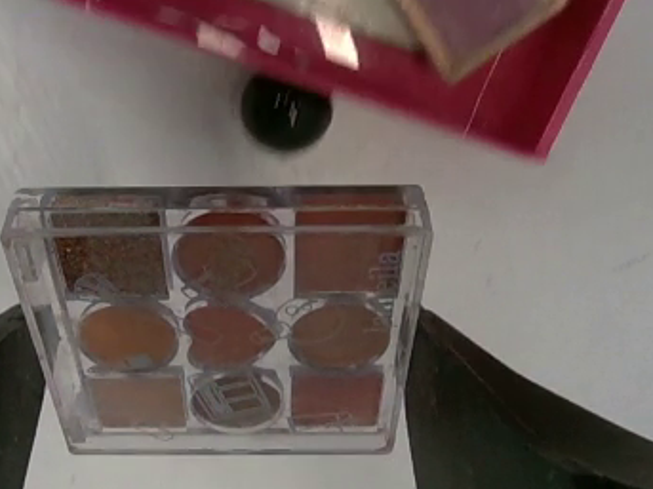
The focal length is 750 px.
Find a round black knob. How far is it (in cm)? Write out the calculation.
Location: (284, 117)
Opposite edges: (242, 104), (325, 131)
Apparent span = sqrt((325 - 242)^2 + (131 - 104)^2) = 87 px
Physical span ≈ 3.1 cm
Depth = focal length * physical span / apparent span = 750 * 3.1 / 87 = 26.7 cm
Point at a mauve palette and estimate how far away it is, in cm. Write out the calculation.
Location: (208, 320)
Opposite edges: (27, 319), (415, 319)
Apparent span = 415 - 27 = 388 px
Physical span ≈ 6.6 cm
Depth = focal length * physical span / apparent span = 750 * 6.6 / 388 = 12.8 cm
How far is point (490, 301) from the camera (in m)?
0.30
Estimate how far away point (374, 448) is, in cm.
14.9
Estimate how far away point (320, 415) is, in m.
0.14
